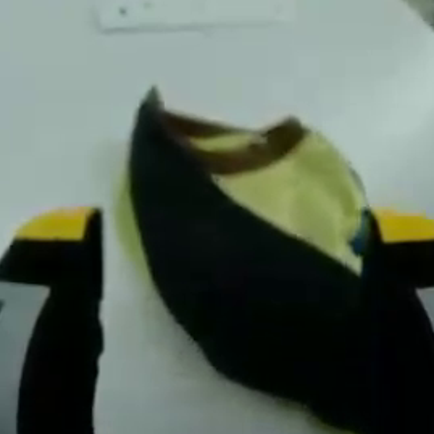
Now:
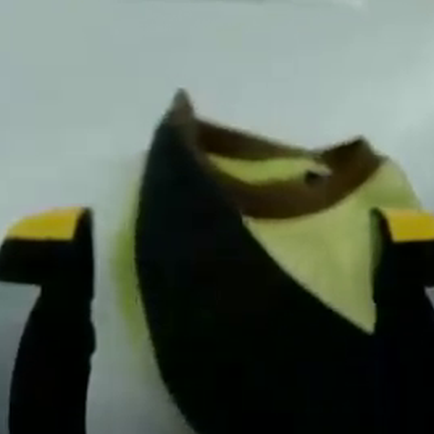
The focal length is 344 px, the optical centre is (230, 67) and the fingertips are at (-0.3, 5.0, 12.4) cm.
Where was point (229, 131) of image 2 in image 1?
[189, 119]
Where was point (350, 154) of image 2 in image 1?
[283, 127]
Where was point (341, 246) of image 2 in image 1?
[281, 192]
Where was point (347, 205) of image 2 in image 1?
[282, 163]
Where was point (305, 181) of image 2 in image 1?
[249, 149]
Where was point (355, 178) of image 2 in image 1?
[285, 144]
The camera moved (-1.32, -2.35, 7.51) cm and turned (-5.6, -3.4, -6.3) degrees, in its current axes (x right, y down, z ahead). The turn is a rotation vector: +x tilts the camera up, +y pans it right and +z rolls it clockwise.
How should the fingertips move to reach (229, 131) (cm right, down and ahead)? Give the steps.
Match in image 1: (189, 119)
Lens distortion: small
Corrected for the turn = (189, 119) rotated by (5.6, 3.4, 6.3) degrees = (206, 81)
Shift in y = 81 − 131 = -50 px
Pixels from centre = 81 − 67 = 14 px
Depth = (focal length × move down − pixels from centre × move ahead) / shift = (344 × (-2.35) − 14 × 7.51) / (-50) = (-808.4 − 105.14) / (-50) = -913.54 / (-50) = 18.3 cm
Right of the camera = (x − centre x) × depth / focal length = (229 − 230) × 18.3 / 344 = -0.1 cm
Down from the camera = (y − centre y) × depth / focal length = (131 − 67) × 18.3 / 344 = 3.4 cm
From the fingertips = (right, down, depth) − fingertips = (-0.1, 3.4, 18.3) − (-0.3, 5.0, 12.4) = (0.2, -1.6, 5.9) cm
Would the fingertips close on that exact spot? no
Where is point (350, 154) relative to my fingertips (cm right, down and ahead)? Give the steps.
Match in image 1: (283, 127)
Lens distortion: noticeable, but triangulation still works here
Corrected for the turn = (283, 127) rotated by (5.6, 3.4, 6.3) degrees = (298, 100)
Shift in y = 100 − 154 = -54 px
Pixels from centre = 100 − 67 = 33 px
Depth = (focal length × move down − pixels from centre × move ahead) / shift = (344 × (-2.35) − 33 × 7.51) / (-54) = (-808.4 − 247.83) / (-54) = -1056.23 / (-54) = 19.6 cm
Right of the camera ≈ 7.4 cm
Down from the camera ≈ 5.3 cm
From the fingertips = (right, down, depth) − fingertips = (7.4, 5.3, 19.6) − (-0.3, 5.0, 12.4) = (7.7, 0.3, 7.2) cm
Would the fingertips close on that exact spot? no
